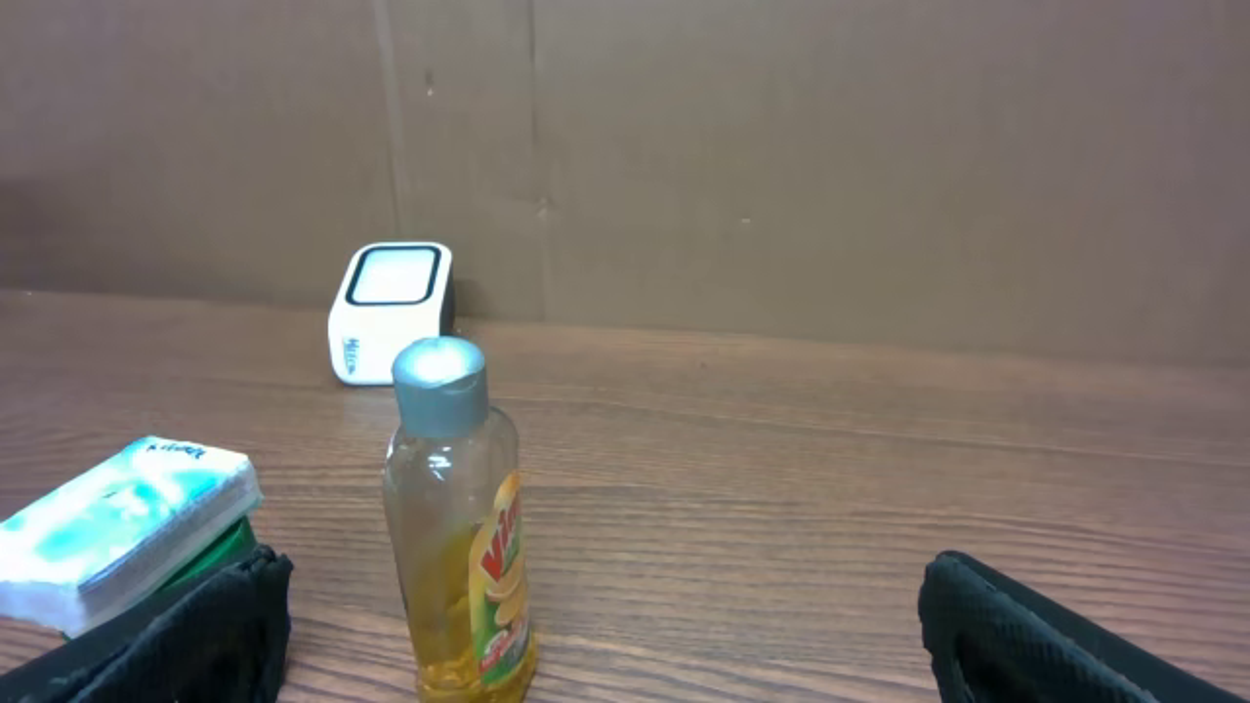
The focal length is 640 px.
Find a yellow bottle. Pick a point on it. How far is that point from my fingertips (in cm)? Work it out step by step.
Where the fingertips would meet: pixel (617, 580), depth: about 9.5 cm
Yellow bottle: pixel (450, 479), depth: about 21.5 cm
Ahead = object depth - fingertip depth = 21.5 - 9.5 = 12.0 cm
Right of the fingertips: about -5.7 cm
Down from the fingertips: about 1.0 cm
Total distance = sqrt(ahead^2 + right^2 + down^2) = sqrt(12.0^2 + (-5.7)^2 + 1.0^2) = 13.3 cm
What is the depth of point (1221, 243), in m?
0.53
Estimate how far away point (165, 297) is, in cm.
71.6
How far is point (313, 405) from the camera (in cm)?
49.7
